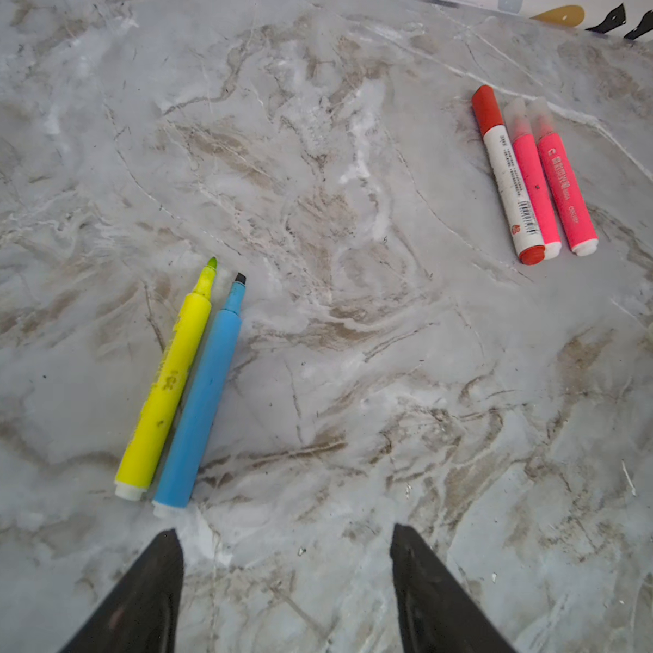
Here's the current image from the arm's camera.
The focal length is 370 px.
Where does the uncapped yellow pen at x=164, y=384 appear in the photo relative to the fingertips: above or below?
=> In the photo, the uncapped yellow pen at x=164, y=384 is above the fingertips.
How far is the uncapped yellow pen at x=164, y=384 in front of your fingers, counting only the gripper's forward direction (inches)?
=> The remaining forward travel before the fingers are even with the uncapped yellow pen at x=164, y=384 is 3.6 in.
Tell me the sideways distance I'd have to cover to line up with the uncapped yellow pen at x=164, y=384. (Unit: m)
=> Seen from the wrist camera, the uncapped yellow pen at x=164, y=384 is offset from the fingertips by 0.060 m to the left.
